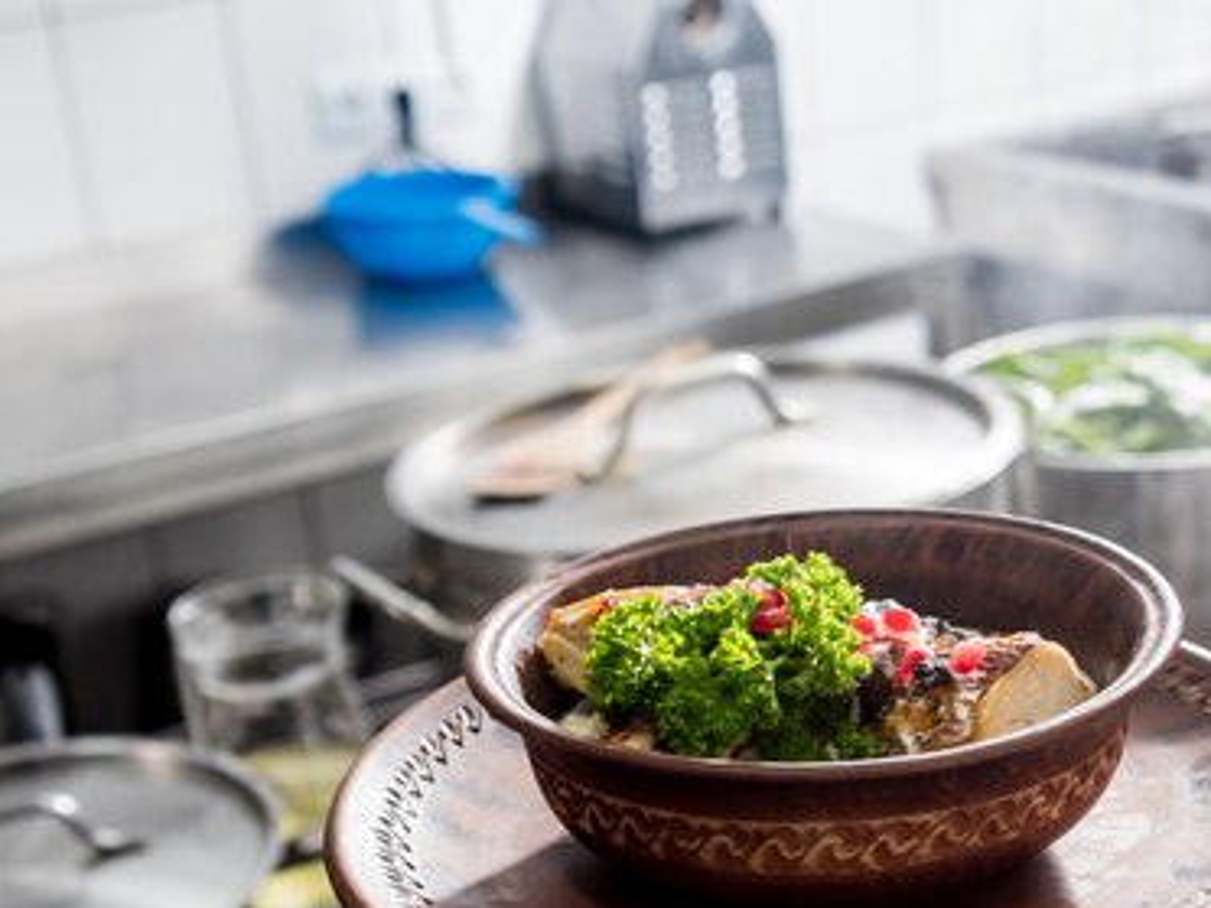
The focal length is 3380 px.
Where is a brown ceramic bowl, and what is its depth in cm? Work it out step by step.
Location: (851, 795)
Endpoints: (532, 763), (1176, 646)
Size in pixels = √((1176 - 532)² + (763 - 646)²) = 655 px
Actual size ≈ 18.2 cm
Distance from the camera = focal length × actual size / size in pixels = 3380 × 18.2 / 655 = 93.9 cm
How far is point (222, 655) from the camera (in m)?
1.340
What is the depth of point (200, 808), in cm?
125.9
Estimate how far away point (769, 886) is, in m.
0.935
